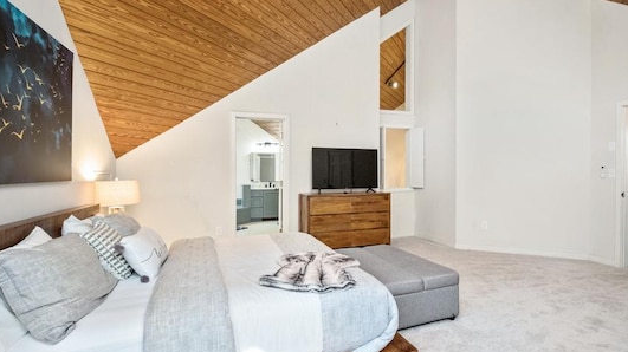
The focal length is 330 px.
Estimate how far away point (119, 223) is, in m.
2.493
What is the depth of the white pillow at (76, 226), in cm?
216.0
